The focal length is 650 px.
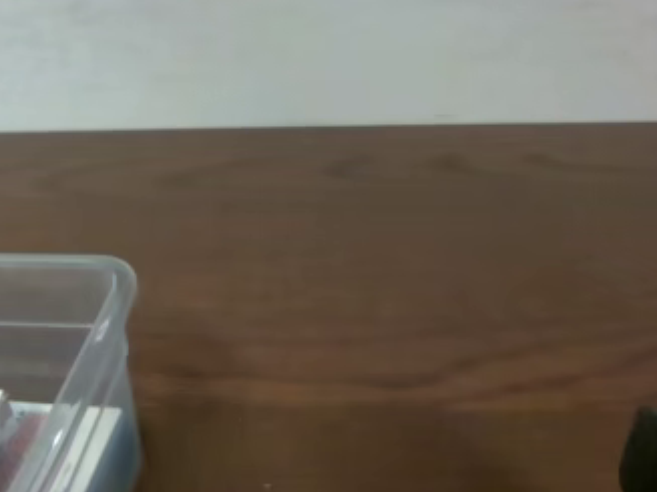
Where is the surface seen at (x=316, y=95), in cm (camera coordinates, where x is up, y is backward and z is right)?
(13.7, -58.8, -1.2)

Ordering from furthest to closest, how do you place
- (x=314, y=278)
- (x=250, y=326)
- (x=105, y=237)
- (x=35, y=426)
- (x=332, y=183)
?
(x=332, y=183), (x=105, y=237), (x=314, y=278), (x=250, y=326), (x=35, y=426)

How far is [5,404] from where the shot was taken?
0.859 feet

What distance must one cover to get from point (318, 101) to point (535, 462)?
1.264 ft

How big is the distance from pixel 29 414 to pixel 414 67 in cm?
42.8

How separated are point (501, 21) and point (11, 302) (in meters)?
0.451

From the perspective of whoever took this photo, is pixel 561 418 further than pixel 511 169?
No

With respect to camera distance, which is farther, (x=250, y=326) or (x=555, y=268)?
(x=555, y=268)

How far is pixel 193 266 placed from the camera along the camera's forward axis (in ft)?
1.398

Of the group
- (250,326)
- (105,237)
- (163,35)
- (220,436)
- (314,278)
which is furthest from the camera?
(163,35)

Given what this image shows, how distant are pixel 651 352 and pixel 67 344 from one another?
0.296 meters

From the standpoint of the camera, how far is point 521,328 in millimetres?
372

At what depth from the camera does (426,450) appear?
304mm

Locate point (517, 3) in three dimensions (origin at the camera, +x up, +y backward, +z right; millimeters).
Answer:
(204, -543, 158)

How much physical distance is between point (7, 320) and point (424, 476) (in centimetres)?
19.6

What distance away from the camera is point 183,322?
1.247 ft

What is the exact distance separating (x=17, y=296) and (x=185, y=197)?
0.768 ft

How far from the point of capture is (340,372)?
346mm

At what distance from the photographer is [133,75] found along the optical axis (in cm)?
57.2

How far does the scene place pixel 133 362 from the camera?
13.91 inches

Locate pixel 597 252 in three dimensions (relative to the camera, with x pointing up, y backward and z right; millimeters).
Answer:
(-3, -434, 175)

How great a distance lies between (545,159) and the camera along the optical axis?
54.7 cm

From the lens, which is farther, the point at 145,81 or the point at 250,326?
the point at 145,81
